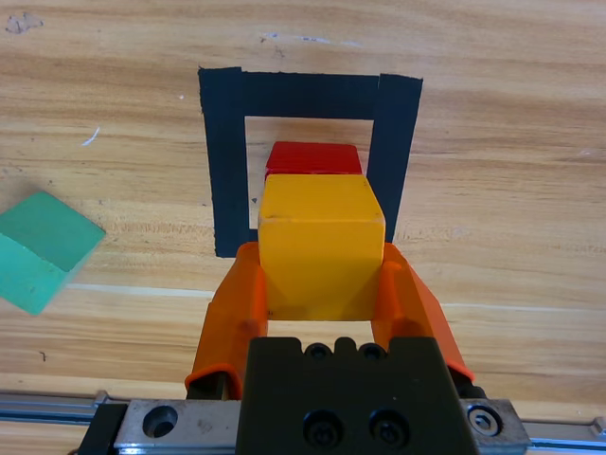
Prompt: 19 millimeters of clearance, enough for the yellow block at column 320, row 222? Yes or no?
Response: No

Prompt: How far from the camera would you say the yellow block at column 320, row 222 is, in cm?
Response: 11.7 centimeters

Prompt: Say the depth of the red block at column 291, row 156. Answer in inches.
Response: 6.5 inches

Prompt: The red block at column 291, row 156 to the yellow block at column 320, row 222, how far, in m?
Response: 0.058 meters

